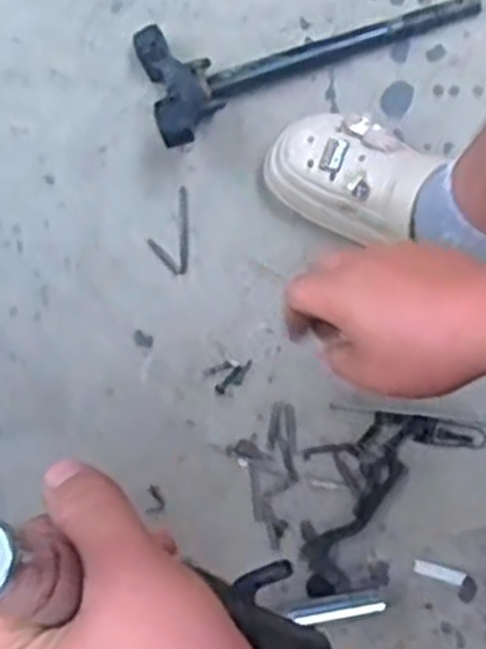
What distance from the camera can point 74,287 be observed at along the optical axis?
0.950 m

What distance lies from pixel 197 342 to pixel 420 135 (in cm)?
32.1

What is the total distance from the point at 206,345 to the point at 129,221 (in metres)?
0.155

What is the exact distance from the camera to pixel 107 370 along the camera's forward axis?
0.924m

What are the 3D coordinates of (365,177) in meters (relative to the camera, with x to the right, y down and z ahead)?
(0.115, -0.139, 0.855)

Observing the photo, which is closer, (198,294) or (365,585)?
(365,585)

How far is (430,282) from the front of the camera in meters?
0.440

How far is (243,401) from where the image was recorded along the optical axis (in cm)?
90.8

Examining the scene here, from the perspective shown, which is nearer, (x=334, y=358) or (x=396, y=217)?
(x=334, y=358)

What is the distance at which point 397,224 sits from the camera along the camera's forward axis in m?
0.852

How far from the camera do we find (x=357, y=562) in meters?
0.853

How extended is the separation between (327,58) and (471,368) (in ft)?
2.009

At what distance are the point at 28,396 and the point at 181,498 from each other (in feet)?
0.605

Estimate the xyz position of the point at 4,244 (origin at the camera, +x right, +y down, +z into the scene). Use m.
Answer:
(-0.248, -0.084, 0.973)

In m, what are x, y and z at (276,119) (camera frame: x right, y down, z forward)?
(0.036, -0.222, 0.982)

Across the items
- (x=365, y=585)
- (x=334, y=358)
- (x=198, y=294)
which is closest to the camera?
(x=334, y=358)

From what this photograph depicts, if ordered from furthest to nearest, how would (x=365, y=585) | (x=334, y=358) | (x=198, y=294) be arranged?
(x=198, y=294)
(x=365, y=585)
(x=334, y=358)

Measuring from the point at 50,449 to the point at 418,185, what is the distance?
0.434 meters

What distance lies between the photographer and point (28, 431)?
0.915 metres

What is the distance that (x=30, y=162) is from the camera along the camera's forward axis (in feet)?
3.264

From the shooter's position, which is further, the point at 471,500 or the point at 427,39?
the point at 427,39

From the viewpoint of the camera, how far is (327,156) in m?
0.872

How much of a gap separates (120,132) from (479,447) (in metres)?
0.493
